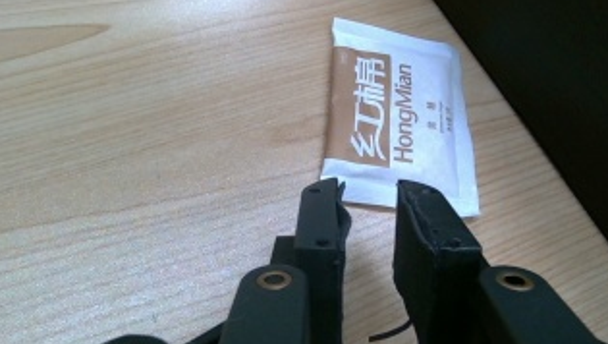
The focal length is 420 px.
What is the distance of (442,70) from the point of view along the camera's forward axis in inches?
5.84

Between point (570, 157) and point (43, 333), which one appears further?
point (570, 157)

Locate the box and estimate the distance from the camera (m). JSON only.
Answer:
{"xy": [599, 107], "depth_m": 0.117}

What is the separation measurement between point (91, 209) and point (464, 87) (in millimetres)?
125

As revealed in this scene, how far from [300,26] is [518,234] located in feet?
0.330

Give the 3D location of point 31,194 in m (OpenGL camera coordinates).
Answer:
(-0.069, -0.006, -0.110)

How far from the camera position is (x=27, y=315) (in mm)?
97

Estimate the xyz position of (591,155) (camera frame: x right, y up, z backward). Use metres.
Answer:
(0.090, 0.005, -0.124)

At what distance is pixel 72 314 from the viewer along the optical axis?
0.099 meters

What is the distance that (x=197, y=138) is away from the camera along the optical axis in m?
0.124

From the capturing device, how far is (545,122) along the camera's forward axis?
0.447ft

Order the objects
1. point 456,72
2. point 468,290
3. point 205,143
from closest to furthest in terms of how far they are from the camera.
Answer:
point 468,290 < point 205,143 < point 456,72

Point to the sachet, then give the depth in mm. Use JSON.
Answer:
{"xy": [400, 130], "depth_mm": 134}

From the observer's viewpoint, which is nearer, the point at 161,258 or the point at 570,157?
the point at 161,258

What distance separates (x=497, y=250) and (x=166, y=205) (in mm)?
96

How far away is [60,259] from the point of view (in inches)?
4.08

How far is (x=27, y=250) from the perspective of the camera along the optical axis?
0.104m

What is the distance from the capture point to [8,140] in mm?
115

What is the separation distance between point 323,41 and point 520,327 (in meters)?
0.116
